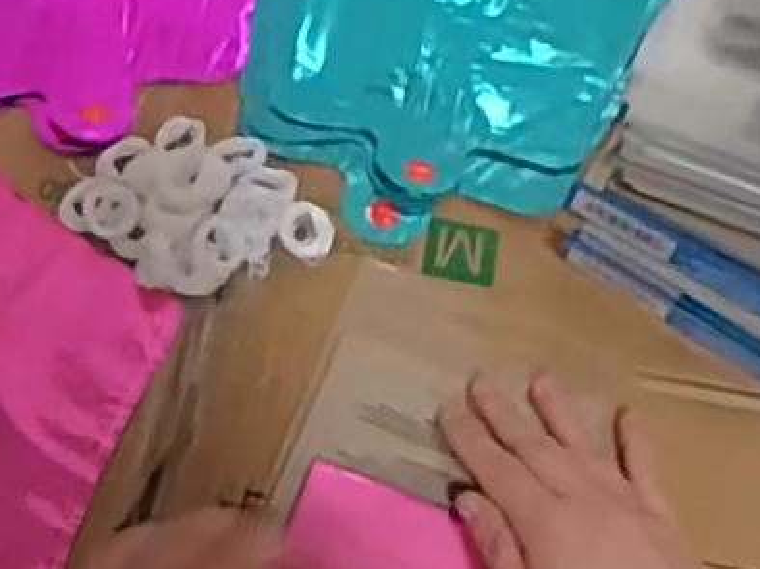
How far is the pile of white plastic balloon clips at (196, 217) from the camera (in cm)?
52.6
